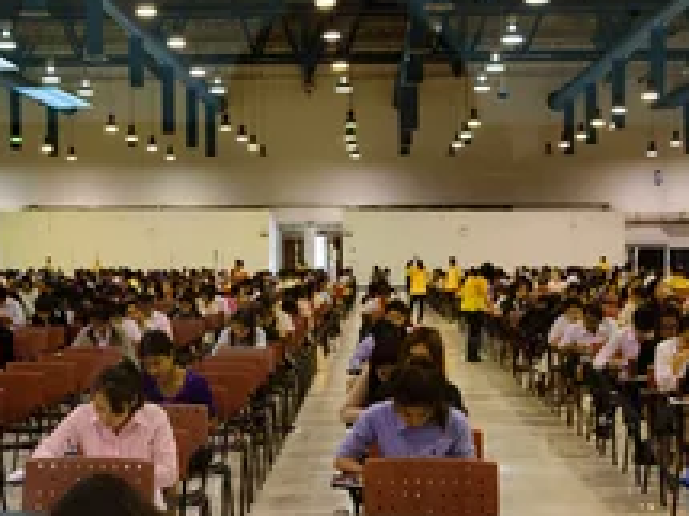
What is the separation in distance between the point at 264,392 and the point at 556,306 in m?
7.90

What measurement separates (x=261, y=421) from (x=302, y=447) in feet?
9.18

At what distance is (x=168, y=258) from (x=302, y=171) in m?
5.99

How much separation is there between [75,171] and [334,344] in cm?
1525

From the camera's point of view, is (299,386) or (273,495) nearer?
(273,495)

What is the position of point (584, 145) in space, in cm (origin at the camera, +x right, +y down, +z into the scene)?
(656, -307, 4069)

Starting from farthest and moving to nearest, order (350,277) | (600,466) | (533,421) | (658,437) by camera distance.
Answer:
1. (350,277)
2. (533,421)
3. (600,466)
4. (658,437)

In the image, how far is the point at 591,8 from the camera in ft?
95.6

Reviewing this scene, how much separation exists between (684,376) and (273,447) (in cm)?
421

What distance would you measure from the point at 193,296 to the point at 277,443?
902 centimetres

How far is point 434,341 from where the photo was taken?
7.47 meters

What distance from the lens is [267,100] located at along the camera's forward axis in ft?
134

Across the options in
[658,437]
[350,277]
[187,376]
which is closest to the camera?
[187,376]

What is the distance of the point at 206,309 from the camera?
71.7 ft

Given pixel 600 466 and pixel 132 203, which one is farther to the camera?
pixel 132 203

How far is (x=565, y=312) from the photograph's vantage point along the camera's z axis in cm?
1580

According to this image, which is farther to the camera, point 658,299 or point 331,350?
point 331,350

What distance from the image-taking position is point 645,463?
1071 cm

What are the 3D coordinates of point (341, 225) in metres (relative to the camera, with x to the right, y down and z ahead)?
(-0.11, -0.86, 39.56)

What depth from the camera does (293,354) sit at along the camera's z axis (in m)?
15.5

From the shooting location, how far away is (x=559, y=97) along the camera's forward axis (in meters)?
37.6

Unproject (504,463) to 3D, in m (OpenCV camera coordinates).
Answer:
(1.31, 1.69, 12.14)

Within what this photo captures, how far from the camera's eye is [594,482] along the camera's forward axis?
36.2 ft
